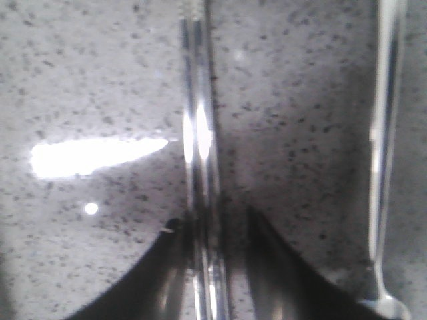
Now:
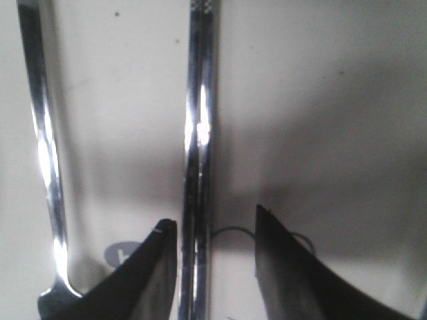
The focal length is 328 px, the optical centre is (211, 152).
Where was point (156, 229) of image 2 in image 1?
on the gripper
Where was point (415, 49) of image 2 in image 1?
out of view
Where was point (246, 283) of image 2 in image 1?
out of view
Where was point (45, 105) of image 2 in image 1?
out of view
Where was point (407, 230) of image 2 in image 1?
out of view
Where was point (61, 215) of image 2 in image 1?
out of view
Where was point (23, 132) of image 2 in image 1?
out of view
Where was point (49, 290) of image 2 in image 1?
out of view
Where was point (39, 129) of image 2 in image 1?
out of view
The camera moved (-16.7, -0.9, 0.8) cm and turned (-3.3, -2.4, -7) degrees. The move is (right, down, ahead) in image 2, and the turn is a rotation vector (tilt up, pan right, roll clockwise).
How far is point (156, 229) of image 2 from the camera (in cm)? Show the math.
In image 1: it moves with the camera, so can't triangulate
Depth ~ 10.3 cm
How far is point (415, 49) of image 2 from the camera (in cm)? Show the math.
In image 1: out of view, so can't triangulate
Depth ~ 10.6 cm
